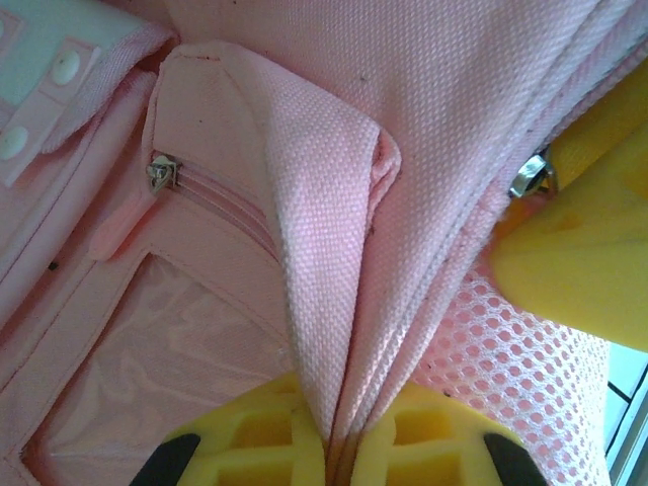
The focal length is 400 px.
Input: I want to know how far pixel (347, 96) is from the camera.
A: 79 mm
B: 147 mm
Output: A
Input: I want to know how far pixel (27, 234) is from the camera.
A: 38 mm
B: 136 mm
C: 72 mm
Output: B
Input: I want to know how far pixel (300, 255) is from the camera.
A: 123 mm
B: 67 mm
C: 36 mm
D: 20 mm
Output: B
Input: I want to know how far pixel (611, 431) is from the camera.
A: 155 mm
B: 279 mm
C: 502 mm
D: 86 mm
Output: B
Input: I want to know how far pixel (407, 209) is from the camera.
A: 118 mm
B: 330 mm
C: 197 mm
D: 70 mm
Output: D
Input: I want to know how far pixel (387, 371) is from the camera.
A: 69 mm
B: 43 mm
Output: A
